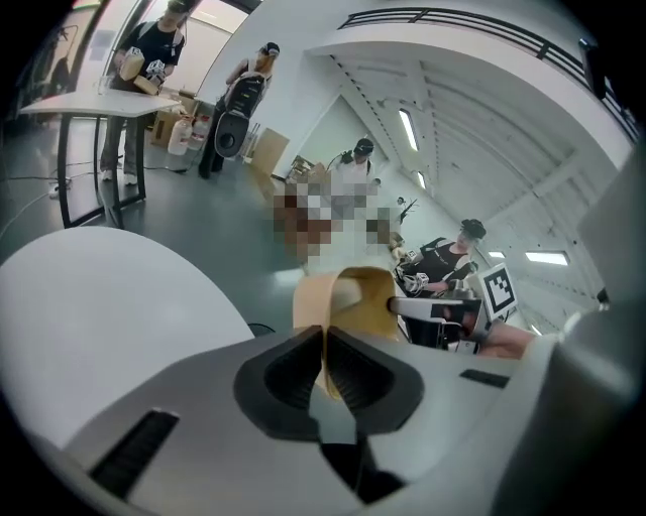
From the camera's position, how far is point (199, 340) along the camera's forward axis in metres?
0.145

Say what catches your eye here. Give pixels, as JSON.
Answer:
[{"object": "container", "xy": [357, 303]}]

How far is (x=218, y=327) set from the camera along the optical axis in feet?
0.558

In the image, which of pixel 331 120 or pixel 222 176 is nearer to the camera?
pixel 222 176

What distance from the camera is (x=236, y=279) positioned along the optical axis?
0.915 m

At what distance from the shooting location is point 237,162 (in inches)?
85.70

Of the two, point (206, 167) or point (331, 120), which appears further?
point (331, 120)

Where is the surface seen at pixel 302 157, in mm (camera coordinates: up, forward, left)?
(2440, 3424, 525)

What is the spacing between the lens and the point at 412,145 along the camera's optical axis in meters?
2.577

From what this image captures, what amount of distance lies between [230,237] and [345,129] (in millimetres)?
4084

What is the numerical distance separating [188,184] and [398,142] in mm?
5215

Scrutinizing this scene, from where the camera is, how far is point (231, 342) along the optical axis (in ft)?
0.554

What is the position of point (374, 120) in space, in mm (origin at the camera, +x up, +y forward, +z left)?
(3750, 3294, -1440)

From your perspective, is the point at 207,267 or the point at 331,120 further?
the point at 331,120

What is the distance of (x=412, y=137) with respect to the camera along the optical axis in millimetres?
2278

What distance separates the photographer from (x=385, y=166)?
4702mm

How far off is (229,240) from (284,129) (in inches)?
115.65

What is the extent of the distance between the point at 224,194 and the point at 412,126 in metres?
3.145
